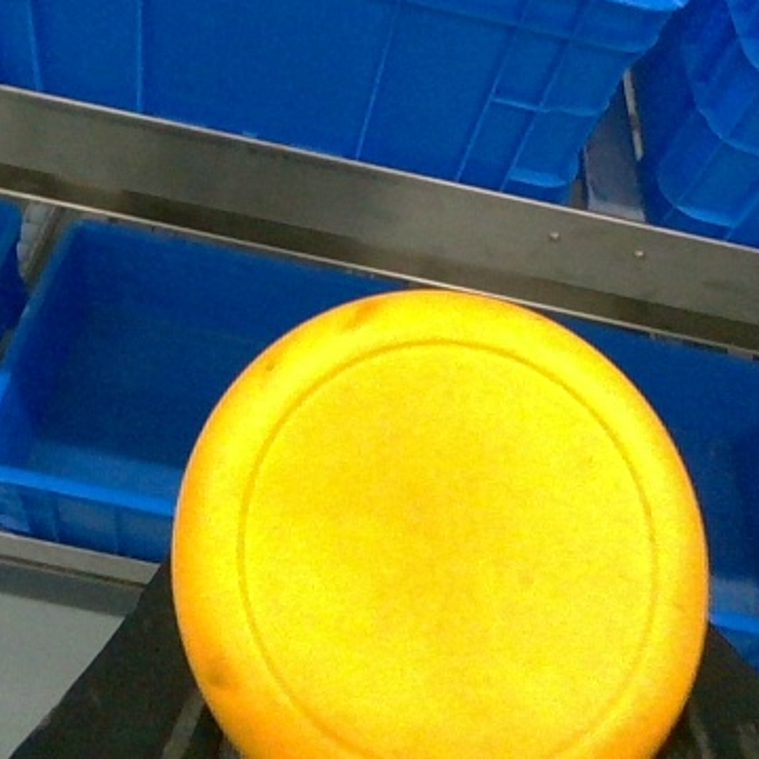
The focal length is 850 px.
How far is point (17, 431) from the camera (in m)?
0.859
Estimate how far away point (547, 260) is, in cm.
54.0
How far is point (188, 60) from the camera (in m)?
0.470
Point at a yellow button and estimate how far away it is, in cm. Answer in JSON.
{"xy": [439, 515], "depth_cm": 6.7}
